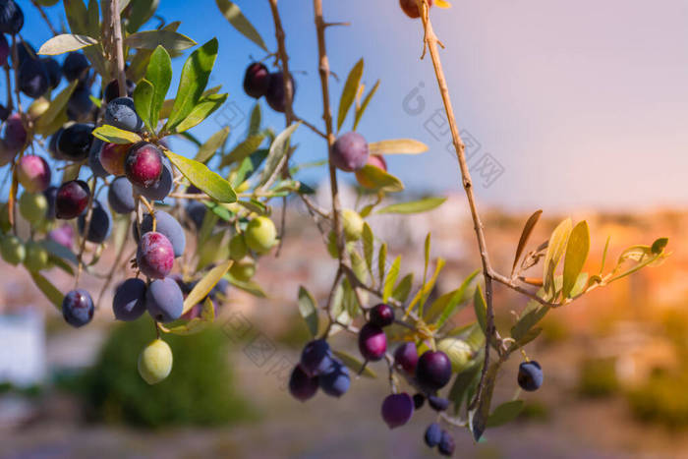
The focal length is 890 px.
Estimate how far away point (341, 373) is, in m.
0.521
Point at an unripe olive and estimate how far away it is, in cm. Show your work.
Pixel: (155, 362)
Opposite edges: (148, 383), (161, 340)
Apparent span = sqrt((161 - 148)^2 + (383 - 340)^2) = 45 px
Physical span ≈ 2.2 cm
Depth = focal length * physical span / apparent span = 890 * 2.2 / 45 = 43.5 cm
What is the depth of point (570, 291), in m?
0.408
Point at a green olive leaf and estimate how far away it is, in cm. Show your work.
Pixel: (203, 178)
Opposite edges: (165, 150), (235, 200)
Apparent span = sqrt((235 - 165)^2 + (200 - 150)^2) = 86 px
Physical span ≈ 3.7 cm
Depth = focal length * physical span / apparent span = 890 * 3.7 / 86 = 38.3 cm
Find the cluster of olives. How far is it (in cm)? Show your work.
Pixel: (267, 86)
Opposite edges: (246, 70), (286, 99)
Apparent span = sqrt((286 - 246)^2 + (99 - 70)^2) = 49 px
Physical span ≈ 3.1 cm
Depth = focal length * physical span / apparent span = 890 * 3.1 / 49 = 56.3 cm
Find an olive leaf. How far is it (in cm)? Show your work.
Pixel: (193, 83)
Opposite edges: (170, 130), (213, 38)
Apparent span = sqrt((213 - 170)^2 + (130 - 38)^2) = 102 px
Physical span ≈ 4.4 cm
Depth = focal length * physical span / apparent span = 890 * 4.4 / 102 = 38.4 cm
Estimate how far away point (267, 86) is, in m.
0.548
